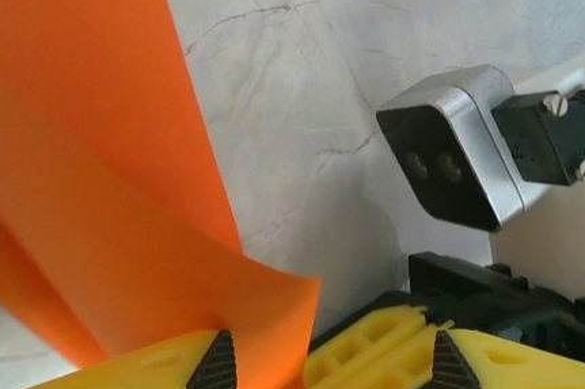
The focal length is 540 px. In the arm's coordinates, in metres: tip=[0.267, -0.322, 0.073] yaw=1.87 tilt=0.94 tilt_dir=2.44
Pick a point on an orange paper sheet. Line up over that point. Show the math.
Orange paper sheet: pixel (60, 174)
Where the gripper would land: (224, 322)
Error right in the picture: about -0.030 m
Error up in the picture: about 0.032 m
Picture right, in the arm's axes = (cos(yaw), sin(yaw)) = (cos(1.87), sin(1.87)) = (-0.295, 0.956)
Picture up, in the arm's axes = (-sin(yaw), cos(yaw)) = (-0.956, -0.295)
Move = error right * picture right + error up * picture up = -0.030 * (-0.295, 0.956) + 0.032 * (-0.956, -0.295) = (-0.022, -0.038) m
Target = tip + move = (0.267, -0.322) + (-0.022, -0.038) = (0.245, -0.360) m
Length of the move = sqrt((-0.022)^2 + (-0.038)^2) = 0.044 m
Lined up to begin with (within 0.02 m)? 0.044 >= 0.02, so no
